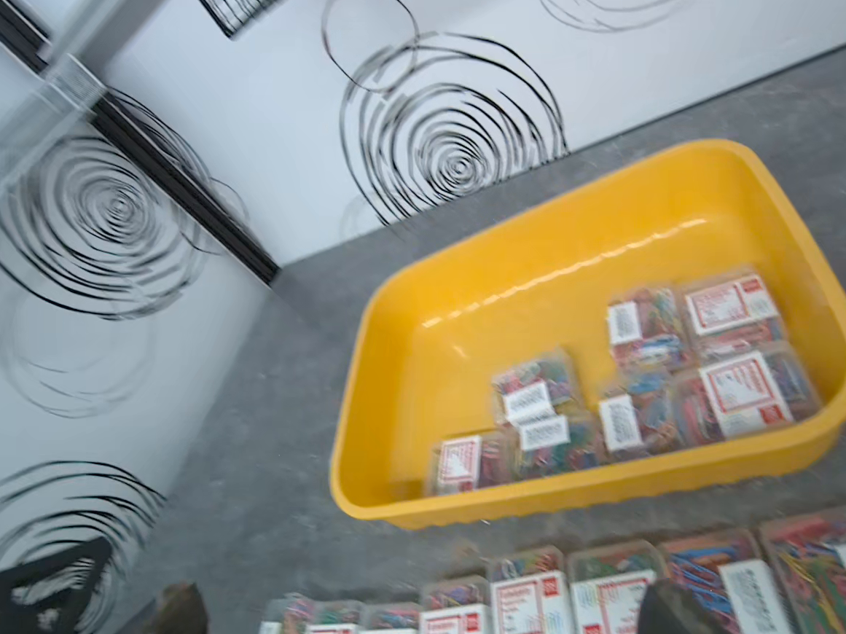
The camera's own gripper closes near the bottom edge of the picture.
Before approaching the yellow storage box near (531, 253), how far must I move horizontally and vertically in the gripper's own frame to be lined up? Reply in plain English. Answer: The in-plane displacement from the gripper axis to the yellow storage box near (531, 253) amounts to 10.1 centimeters to the right and 6.2 centimeters down.
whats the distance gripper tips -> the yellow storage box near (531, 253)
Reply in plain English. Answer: The yellow storage box near (531, 253) sits 40.1 centimeters from the gripper's fingertips.
